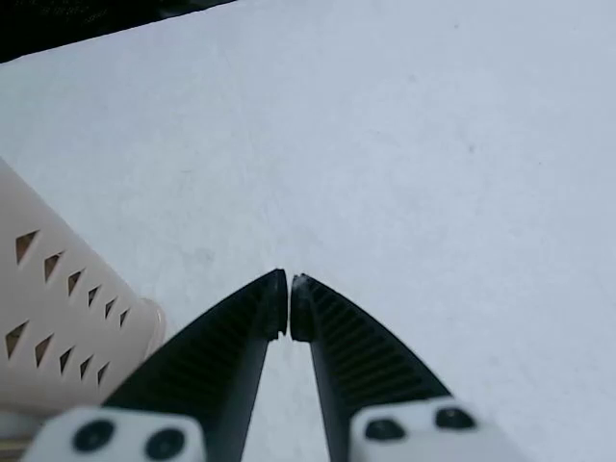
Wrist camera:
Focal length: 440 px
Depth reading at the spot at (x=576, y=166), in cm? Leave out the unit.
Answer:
29.4
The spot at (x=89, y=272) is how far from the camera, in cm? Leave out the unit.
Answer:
17.9
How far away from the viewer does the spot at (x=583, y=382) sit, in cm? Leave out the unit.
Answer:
23.1
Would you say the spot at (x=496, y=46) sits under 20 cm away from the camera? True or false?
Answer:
false
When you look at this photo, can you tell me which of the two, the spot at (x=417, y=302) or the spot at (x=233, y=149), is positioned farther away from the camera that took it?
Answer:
spot at (x=233, y=149)
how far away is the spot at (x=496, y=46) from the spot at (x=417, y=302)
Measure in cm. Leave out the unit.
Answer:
22.7
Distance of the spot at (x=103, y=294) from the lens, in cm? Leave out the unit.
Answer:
19.2
